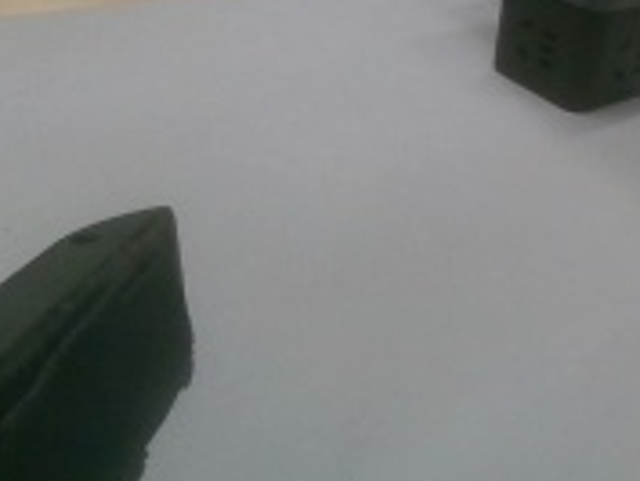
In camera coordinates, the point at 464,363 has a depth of 20.0 centimeters.
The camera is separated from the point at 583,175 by 27.6 centimeters.
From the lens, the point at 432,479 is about 17.3 centimeters away.
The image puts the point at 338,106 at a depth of 31.7 centimeters.
